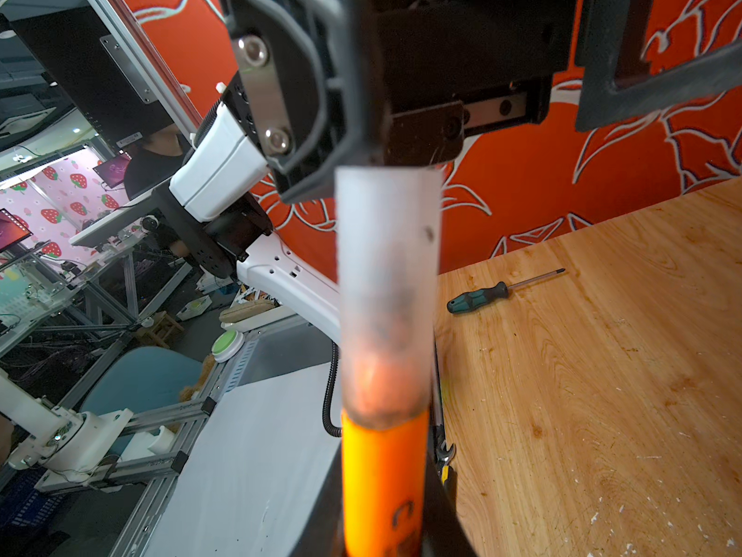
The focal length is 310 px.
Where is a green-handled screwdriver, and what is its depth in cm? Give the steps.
Pixel: (468, 301)
Opposite edges: (447, 309), (549, 272)
Span in pixels = √((549 − 447)² + (309 − 272)²) = 109 px
Actual span ≈ 19.1 cm
Distance from the camera = focal length × actual span ÷ span in pixels = 310 × 19.1 ÷ 109 = 54.3 cm
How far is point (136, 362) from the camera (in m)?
1.112
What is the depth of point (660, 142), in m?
0.568
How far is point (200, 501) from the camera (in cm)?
52.3
